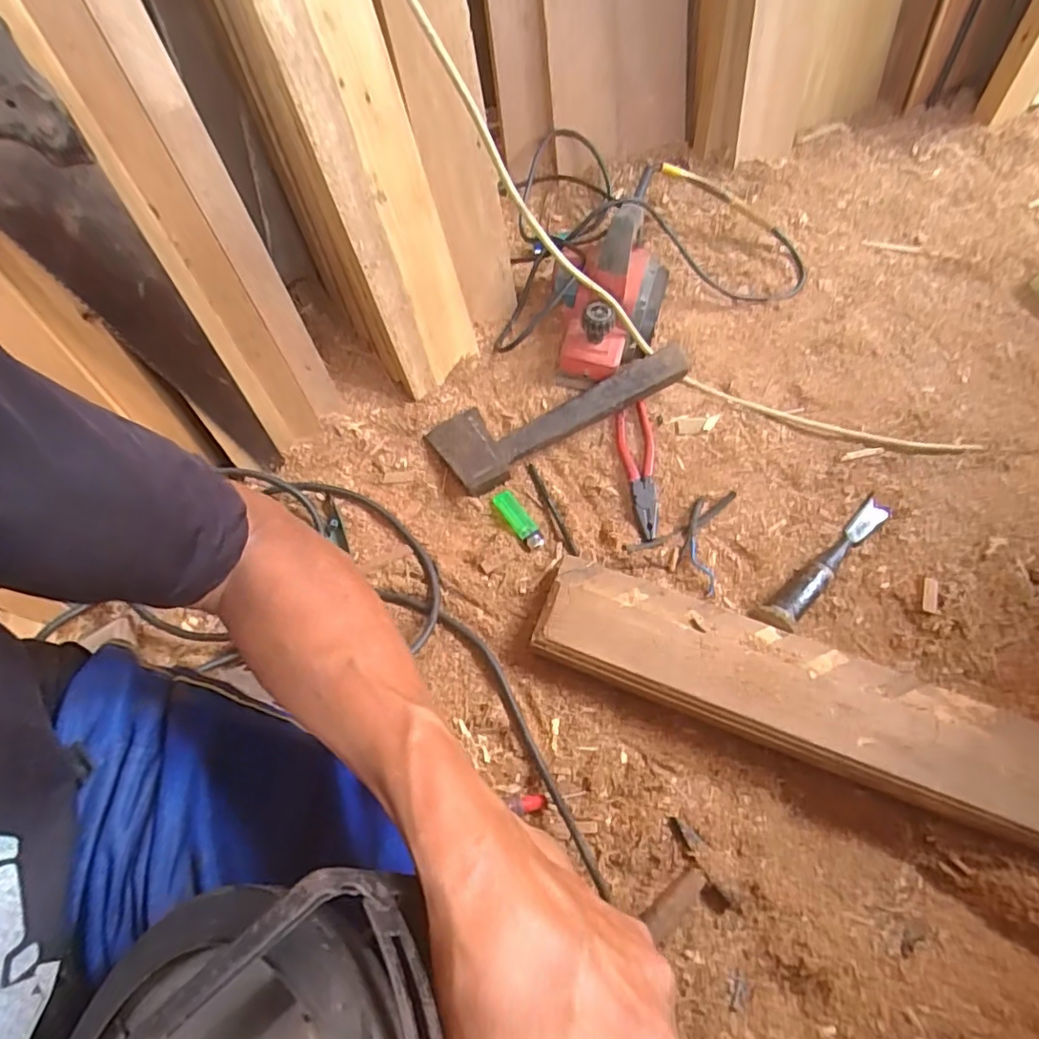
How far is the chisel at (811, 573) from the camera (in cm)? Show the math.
Opposite edges: (767, 624), (884, 507)
Physical span ≈ 18.9 cm
Apparent span = sqrt((884 - 767)^2 + (624 - 507)^2) = 165 px
Focal length ≈ 590 px
Distance from the camera = focal length * physical span / apparent span = 590 * 18.9 / 165 = 67.6 cm
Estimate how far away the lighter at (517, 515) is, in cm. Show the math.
Opposite edges: (496, 492), (538, 548)
Physical span ≈ 8.4 cm
Apparent span = sqrt((538 - 496)^2 + (548 - 492)^2) = 70 px
Distance from the camera = focal length * physical span / apparent span = 590 * 8.4 / 70 = 70.8 cm
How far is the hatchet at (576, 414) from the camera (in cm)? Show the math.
Opposite edges: (455, 476), (680, 346)
Physical span ≈ 32.8 cm
Apparent span = sqrt((680 - 455)^2 + (476 - 346)^2) = 260 px
Distance from the camera = focal length * physical span / apparent span = 590 * 32.8 / 260 = 74.4 cm
